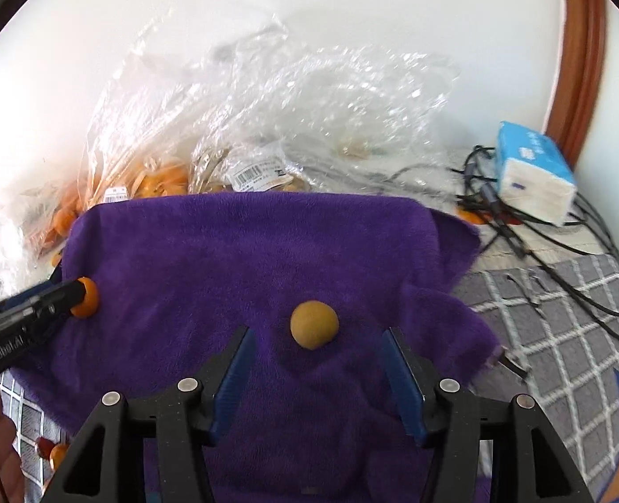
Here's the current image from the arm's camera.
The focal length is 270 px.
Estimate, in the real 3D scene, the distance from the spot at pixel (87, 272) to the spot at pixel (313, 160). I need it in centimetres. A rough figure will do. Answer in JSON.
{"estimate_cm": 25}
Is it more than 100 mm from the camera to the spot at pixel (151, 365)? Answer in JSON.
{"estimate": true}
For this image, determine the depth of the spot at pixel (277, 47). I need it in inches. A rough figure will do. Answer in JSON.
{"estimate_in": 9}
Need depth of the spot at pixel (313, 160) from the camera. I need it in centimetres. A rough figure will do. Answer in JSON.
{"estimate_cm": 23}
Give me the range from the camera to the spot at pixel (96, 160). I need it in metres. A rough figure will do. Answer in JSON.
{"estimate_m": 0.26}
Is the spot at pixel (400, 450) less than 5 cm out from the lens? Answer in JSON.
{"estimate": false}
